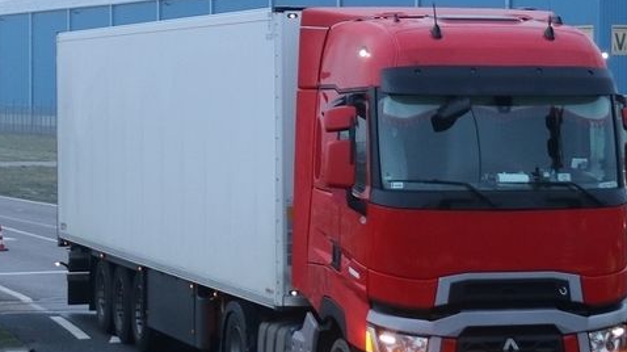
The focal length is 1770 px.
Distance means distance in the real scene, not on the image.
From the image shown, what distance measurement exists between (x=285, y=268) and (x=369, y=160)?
2023 millimetres

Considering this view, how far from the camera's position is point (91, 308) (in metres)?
25.0

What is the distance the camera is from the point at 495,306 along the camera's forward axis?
13914 mm

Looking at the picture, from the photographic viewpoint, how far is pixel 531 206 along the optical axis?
13.8 m

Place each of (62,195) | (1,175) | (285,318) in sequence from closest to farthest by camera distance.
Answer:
(285,318) < (62,195) < (1,175)

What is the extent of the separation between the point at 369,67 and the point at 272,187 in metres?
2.04

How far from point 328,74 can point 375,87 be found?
1.13 meters

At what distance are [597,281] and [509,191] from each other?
3.43 ft

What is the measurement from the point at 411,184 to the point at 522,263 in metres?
1.07

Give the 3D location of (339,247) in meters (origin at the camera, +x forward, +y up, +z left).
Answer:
(14.47, -0.58, -0.21)

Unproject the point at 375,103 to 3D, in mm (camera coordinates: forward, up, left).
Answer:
(14054, 578, -495)

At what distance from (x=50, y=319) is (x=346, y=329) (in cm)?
1121

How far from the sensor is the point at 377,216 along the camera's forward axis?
13.8m

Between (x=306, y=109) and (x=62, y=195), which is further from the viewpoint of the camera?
(x=62, y=195)

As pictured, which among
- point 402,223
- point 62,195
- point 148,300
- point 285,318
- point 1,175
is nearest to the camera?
point 402,223

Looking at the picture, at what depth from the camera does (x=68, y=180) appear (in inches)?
959

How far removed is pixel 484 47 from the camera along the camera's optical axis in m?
14.3

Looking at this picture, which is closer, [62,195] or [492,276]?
[492,276]

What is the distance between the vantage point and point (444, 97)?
14.0 metres

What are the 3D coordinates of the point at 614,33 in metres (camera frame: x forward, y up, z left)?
(44.21, 3.58, -7.56)

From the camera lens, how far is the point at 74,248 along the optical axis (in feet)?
81.6

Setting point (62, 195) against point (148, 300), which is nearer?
point (148, 300)

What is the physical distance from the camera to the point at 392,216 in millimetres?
13686
